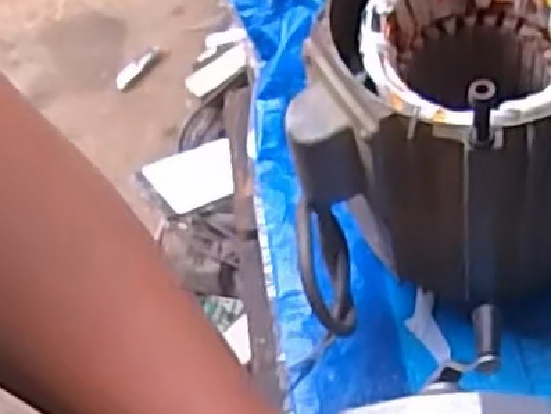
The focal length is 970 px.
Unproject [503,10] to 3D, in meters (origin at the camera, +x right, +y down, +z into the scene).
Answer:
(0.126, -0.109, 0.529)

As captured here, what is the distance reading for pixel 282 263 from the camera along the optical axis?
60.8 centimetres

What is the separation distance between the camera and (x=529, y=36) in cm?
52.6

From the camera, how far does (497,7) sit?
0.530 m

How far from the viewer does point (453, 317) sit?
0.563 metres

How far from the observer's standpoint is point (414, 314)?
1.892 ft

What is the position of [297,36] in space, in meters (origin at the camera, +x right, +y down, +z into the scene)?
(0.017, -0.116, 0.673)

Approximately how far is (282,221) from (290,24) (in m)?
0.143

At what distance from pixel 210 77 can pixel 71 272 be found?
1375mm

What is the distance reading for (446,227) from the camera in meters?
0.500

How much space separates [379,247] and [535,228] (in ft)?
0.363

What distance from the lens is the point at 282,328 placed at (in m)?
0.581

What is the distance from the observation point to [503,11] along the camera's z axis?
1.739ft

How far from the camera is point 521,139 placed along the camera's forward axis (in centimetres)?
43.3

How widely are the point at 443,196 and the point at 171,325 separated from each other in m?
0.181

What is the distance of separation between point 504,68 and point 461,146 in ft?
0.426

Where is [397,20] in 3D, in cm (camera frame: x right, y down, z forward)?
(6.6, -10.0, 51.8)
